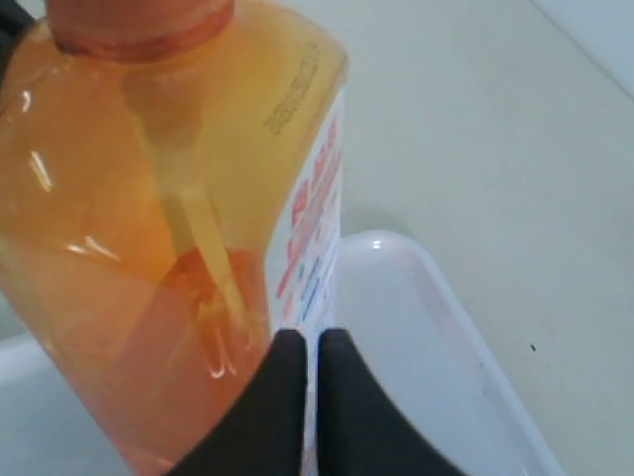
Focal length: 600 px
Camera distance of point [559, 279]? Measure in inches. That's 13.9 inches.
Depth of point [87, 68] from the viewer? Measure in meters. I'd estimate 0.119 meters.
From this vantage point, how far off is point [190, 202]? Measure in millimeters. Approximately 119 millimeters.
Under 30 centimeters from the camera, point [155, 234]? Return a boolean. true
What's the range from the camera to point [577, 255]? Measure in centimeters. It's about 36.3 centimeters away.
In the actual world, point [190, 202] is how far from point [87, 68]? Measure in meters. Approximately 0.034 meters.
